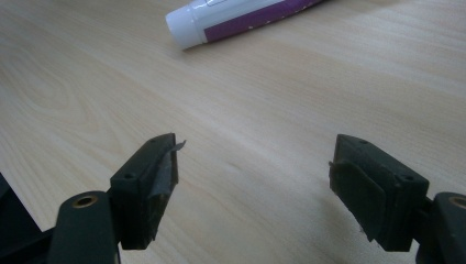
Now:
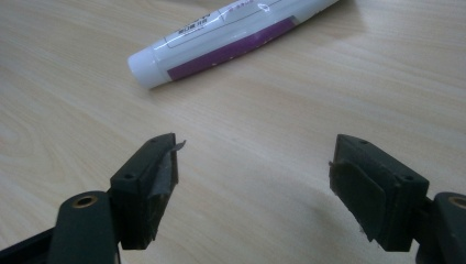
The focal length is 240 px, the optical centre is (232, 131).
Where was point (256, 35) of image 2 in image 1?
[295, 0]
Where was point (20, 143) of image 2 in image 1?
[56, 96]
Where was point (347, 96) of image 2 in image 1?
[390, 61]
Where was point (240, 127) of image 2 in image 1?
[275, 87]
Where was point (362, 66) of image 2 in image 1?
[407, 33]
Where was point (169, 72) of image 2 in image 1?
[206, 31]
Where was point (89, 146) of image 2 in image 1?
[122, 101]
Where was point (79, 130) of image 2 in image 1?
[113, 86]
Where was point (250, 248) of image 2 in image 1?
[282, 200]
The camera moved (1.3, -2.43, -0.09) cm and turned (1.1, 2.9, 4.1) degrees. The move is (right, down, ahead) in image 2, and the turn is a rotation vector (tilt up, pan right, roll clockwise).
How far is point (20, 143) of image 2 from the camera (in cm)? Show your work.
In image 1: (56, 96)
Lens distortion: small
Without the rotation = (56, 96) rotated by (-1.1, -2.9, -4.1) degrees = (35, 113)
Shift in y = 113 - 143 = -30 px
Pixels from centre = 113 - 131 = -18 px
Depth = (focal length × move down - pixels from centre × move ahead) / shift = (240 × (-2.43) - (-18) × (-0.09)) / (-30) = (-583.2 - 1.62) / (-30) = -584.82 / (-30) = 19.5 cm
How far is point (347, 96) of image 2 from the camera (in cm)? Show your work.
In image 1: (390, 61)
Lens distortion: small
Without the rotation = (390, 61) rotated by (-1.1, -2.9, -4.1) degrees = (367, 58)
Shift in y = 58 - 96 = -38 px
Pixels from centre = 58 - 131 = -73 px
Depth = (focal length × move down - pixels from centre × move ahead) / shift = (240 × (-2.43) - (-73) × (-0.09)) / (-38) = (-583.2 - 6.57) / (-38) = -589.77 / (-38) = 15.5 cm
